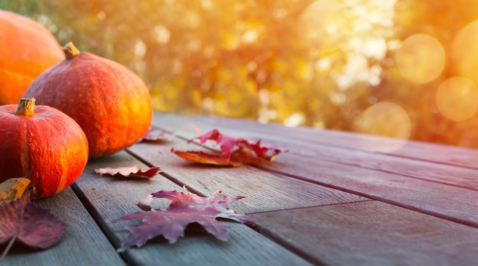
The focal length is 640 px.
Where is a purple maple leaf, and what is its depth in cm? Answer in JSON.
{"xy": [181, 217], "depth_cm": 66.6}
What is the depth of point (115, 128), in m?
0.964
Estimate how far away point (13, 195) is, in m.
0.697
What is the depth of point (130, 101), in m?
0.981
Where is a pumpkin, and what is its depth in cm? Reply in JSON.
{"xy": [97, 99], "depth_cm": 94.5}
